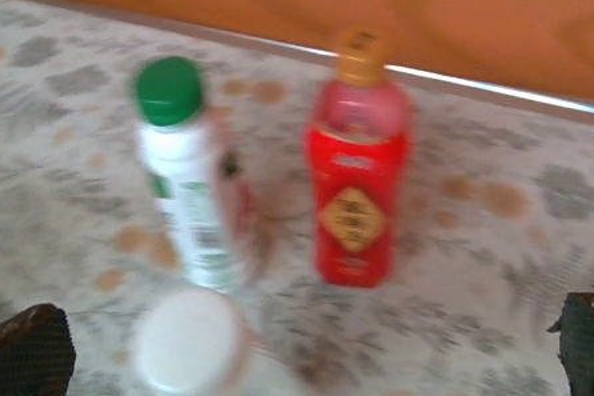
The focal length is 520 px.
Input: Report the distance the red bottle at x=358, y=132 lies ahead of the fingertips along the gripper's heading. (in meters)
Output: Estimated 0.184 meters.
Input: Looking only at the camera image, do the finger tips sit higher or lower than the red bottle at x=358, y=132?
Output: In the camera image, the finger tips appear lower than the red bottle at x=358, y=132.
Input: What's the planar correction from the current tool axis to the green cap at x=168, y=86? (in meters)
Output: It's 0.075 meters left and 0.021 meters down.
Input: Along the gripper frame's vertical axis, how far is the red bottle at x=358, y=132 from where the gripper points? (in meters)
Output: Move the gripper 0.046 meters down.
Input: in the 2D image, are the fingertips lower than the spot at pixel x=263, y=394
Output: No.
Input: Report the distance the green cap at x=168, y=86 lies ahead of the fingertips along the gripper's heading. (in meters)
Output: Estimated 0.188 meters.
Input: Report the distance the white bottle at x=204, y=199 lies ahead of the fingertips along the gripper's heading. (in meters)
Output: Estimated 0.197 meters.
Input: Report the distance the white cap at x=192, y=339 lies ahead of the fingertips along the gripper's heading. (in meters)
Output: Estimated 0.052 meters.
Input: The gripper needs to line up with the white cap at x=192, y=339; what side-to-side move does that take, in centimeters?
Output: I'd say 3.9 centimeters left.
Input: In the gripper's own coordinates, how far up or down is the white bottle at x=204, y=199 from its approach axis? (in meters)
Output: The gripper should go 0.097 meters down.
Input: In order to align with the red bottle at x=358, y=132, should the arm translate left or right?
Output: Right, that's it.
